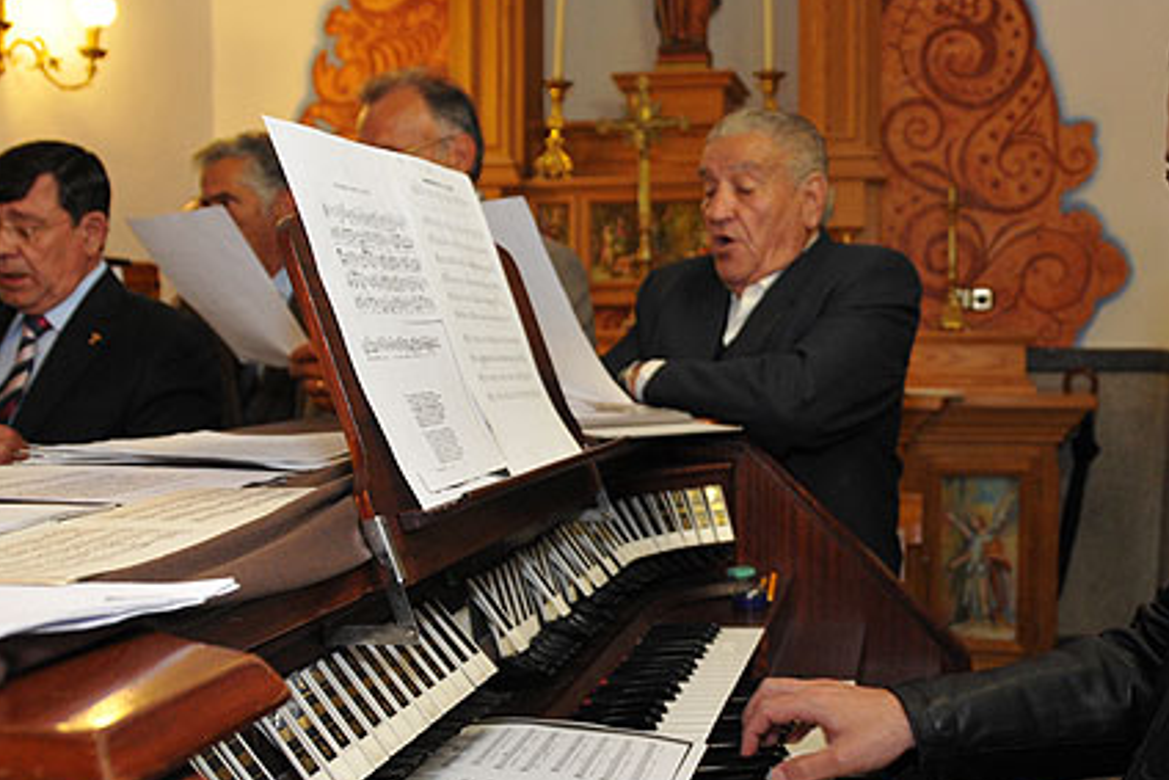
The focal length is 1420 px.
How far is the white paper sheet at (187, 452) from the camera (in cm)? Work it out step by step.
Opposite edges: (30, 452), (349, 452)
Physical span ≈ 38.0 cm
Span in the image = 349 - 30 = 319 px
Distance = focal length × physical span / span in the image = 1420 × 38.0 / 319 = 169.2 cm
